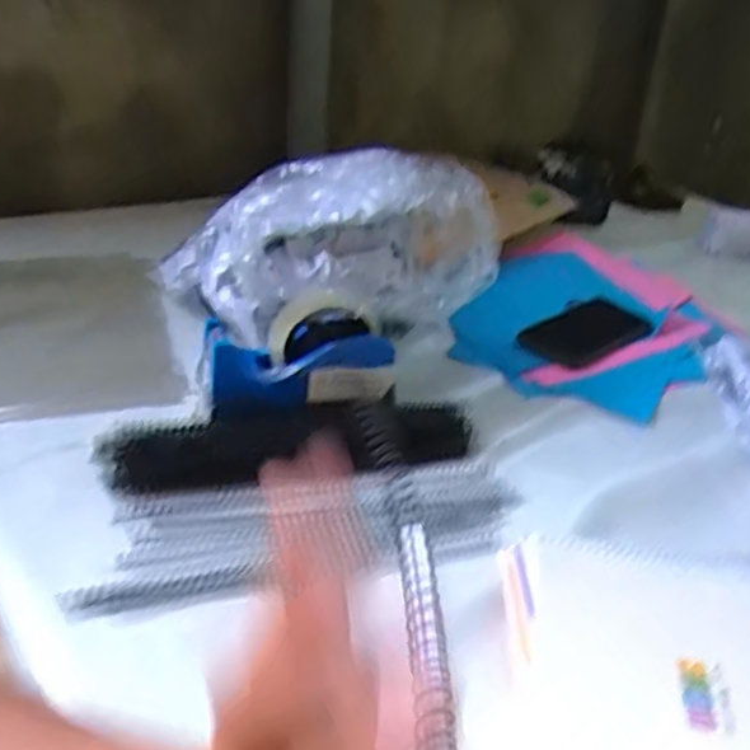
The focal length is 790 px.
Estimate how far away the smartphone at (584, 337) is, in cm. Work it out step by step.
Edge pixels: (516, 341), (652, 329)
True size across the view: about 15.2 cm
Apparent size = sqrt((652 - 516)^2 + (341 - 329)^2) = 137 px
Depth = focal length * true size / apparent size = 790 * 15.2 / 137 = 87.6 cm
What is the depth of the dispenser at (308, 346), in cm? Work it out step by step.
Edge pixels: (200, 372), (394, 348)
True size across the view: about 16.2 cm
Apparent size = sqrt((394 - 200)^2 + (372 - 348)^2) = 195 px
Depth = focal length * true size / apparent size = 790 * 16.2 / 195 = 65.6 cm
